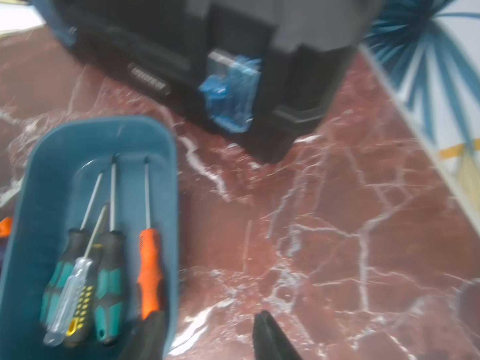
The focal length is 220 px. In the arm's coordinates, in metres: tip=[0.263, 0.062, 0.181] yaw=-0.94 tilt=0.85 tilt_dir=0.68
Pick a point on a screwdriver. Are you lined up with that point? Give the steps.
Screwdriver: pixel (150, 277)
Going straight down, the gripper lands at: (217, 303)
Offset right in the picture ~ -0.071 m
Offset up in the picture ~ 0.025 m
Picture right, in the arm's axes = (cos(yaw), sin(yaw)) = (cos(-0.94), sin(-0.94)) = (0.590, -0.808)
Picture up, in the arm's axes = (-sin(yaw), cos(yaw)) = (0.808, 0.590)
Move = offset right * picture right + offset up * picture up = -0.071 * (0.590, -0.808) + 0.025 * (0.808, 0.590) = (-0.022, 0.072) m
Target = tip + move = (0.263, 0.062) + (-0.022, 0.072) = (0.241, 0.134) m
Distance to move = sqrt((-0.022)**2 + 0.072**2) = 0.075 m
Lined up (within 0.02 m)? 0.075 >= 0.02, so no
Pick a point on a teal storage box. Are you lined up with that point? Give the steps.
Teal storage box: pixel (73, 153)
Going straight down, the gripper lands at: (217, 303)
Offset right in the picture ~ -0.182 m
Offset up in the picture ~ 0.164 m
Picture right, in the arm's axes = (cos(yaw), sin(yaw)) = (cos(-0.94), sin(-0.94)) = (0.590, -0.808)
Picture up, in the arm's axes = (-sin(yaw), cos(yaw)) = (0.808, 0.590)
Move = offset right * picture right + offset up * picture up = -0.182 * (0.590, -0.808) + 0.164 * (0.808, 0.590) = (0.025, 0.244) m
Target = tip + move = (0.263, 0.062) + (0.025, 0.244) = (0.288, 0.306) m
Distance to move = sqrt(0.025**2 + 0.244**2) = 0.245 m
Lined up (within 0.02 m)? 0.245 >= 0.02, so no
